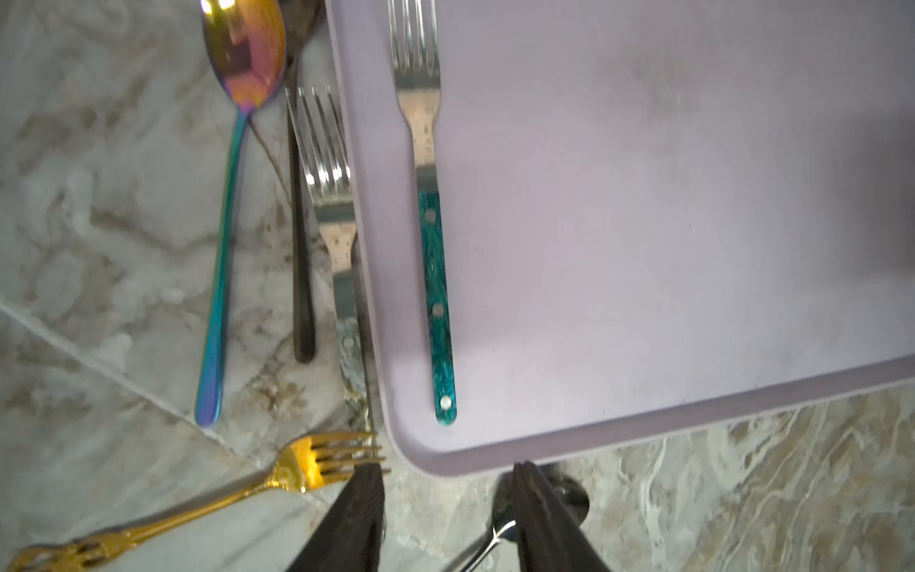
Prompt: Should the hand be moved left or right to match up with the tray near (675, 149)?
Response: right

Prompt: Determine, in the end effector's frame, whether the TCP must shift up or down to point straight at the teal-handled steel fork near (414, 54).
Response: up

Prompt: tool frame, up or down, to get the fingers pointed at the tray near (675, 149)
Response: up

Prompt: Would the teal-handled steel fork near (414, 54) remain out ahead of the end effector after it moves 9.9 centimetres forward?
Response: yes

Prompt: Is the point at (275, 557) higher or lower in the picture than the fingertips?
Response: lower

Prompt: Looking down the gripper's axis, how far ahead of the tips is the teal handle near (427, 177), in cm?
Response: 11.8

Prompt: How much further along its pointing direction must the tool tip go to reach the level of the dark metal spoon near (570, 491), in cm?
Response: 5.5

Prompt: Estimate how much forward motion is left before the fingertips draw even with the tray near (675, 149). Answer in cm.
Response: 14.4

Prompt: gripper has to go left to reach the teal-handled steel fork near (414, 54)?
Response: yes

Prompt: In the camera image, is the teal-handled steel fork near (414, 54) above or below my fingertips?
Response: above

